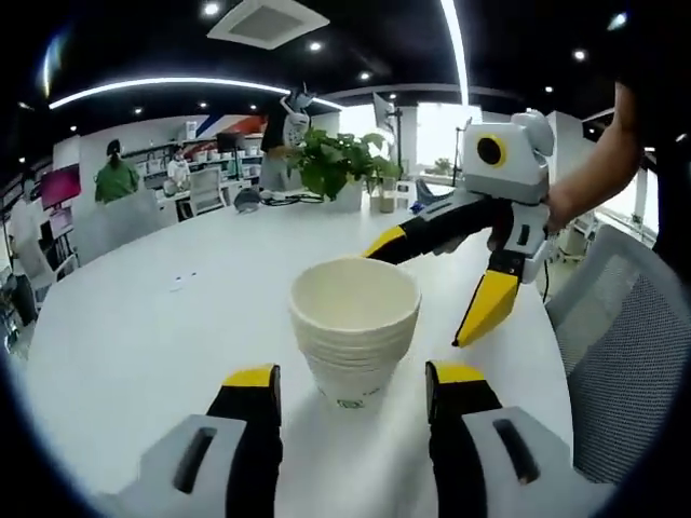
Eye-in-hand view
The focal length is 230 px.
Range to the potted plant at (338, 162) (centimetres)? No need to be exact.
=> 67 centimetres
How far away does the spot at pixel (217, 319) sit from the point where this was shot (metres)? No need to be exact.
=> 0.26 metres
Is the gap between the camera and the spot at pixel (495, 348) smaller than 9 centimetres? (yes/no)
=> No
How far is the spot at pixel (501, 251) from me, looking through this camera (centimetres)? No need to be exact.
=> 13 centimetres
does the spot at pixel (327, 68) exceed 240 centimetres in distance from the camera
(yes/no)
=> Yes
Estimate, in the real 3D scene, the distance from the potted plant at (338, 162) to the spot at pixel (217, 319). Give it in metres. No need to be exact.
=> 0.58 metres
